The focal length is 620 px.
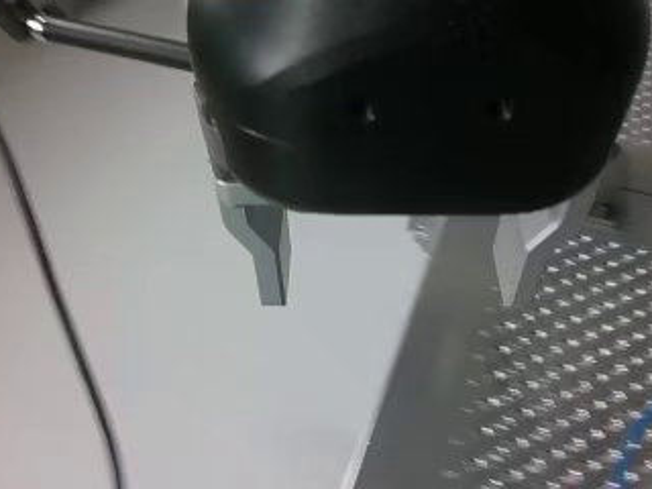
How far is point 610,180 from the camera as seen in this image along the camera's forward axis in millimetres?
498

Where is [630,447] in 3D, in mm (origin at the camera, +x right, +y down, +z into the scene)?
(169, 112, 336)

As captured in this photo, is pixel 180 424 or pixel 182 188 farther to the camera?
pixel 182 188

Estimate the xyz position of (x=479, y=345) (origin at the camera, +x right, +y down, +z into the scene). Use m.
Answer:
(0.098, 0.064, 0.389)

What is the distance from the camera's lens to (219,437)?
36.6cm

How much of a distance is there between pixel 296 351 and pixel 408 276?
10.7 cm

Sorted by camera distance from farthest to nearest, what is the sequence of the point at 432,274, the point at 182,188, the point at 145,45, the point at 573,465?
the point at 145,45 > the point at 182,188 > the point at 432,274 > the point at 573,465

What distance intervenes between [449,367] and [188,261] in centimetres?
21.0

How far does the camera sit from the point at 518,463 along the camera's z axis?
0.336 meters

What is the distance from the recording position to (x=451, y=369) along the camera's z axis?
37.7 cm

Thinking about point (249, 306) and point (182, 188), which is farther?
point (182, 188)

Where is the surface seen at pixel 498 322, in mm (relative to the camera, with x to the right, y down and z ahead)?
(113, 52, 402)

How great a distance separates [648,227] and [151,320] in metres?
0.373

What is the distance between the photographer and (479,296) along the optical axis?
41.7 centimetres

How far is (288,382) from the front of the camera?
392 millimetres

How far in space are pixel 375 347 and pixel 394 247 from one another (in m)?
0.102

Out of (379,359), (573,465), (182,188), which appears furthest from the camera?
(182,188)

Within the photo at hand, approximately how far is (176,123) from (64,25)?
0.207 metres

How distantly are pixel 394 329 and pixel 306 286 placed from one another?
0.074m

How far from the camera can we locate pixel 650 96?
586 mm

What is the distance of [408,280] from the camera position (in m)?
0.456

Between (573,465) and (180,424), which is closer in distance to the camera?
(573,465)

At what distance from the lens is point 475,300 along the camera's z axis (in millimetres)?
414
